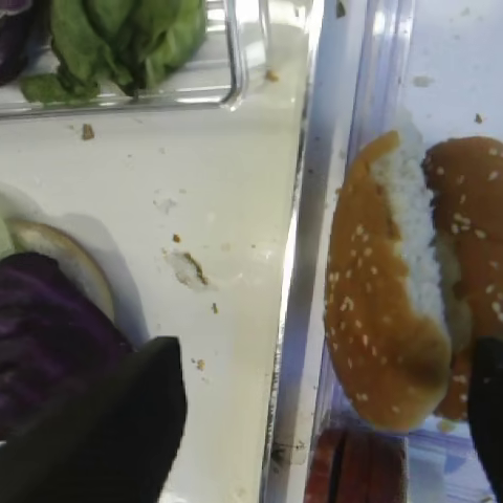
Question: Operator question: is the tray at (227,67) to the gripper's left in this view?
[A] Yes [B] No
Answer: A

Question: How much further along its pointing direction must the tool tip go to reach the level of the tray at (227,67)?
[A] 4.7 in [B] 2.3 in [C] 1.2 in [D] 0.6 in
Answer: A

